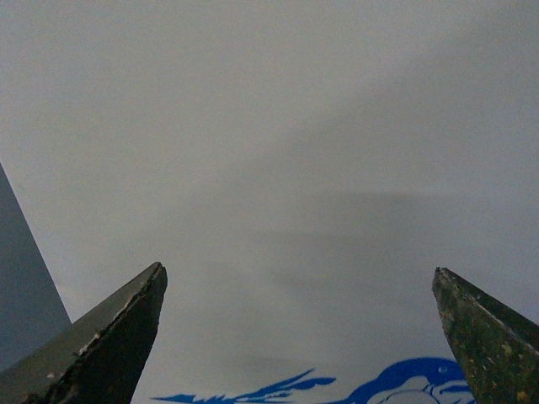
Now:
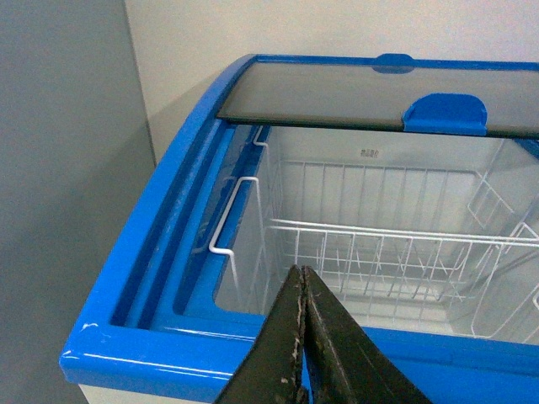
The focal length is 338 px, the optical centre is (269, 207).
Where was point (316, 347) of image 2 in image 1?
on the gripper
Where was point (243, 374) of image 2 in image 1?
on the gripper
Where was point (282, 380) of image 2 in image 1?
on the gripper
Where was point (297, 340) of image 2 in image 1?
on the gripper
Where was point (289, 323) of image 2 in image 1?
on the gripper
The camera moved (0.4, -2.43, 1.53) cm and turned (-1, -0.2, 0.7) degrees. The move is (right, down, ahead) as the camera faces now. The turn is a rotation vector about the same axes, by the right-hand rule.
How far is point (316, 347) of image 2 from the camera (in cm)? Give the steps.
Match in image 1: it moves with the camera, so can't triangulate
Depth by eye ≈ 7.8 cm
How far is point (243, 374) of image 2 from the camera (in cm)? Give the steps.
Match in image 1: it moves with the camera, so can't triangulate
Depth by eye ≈ 6.1 cm
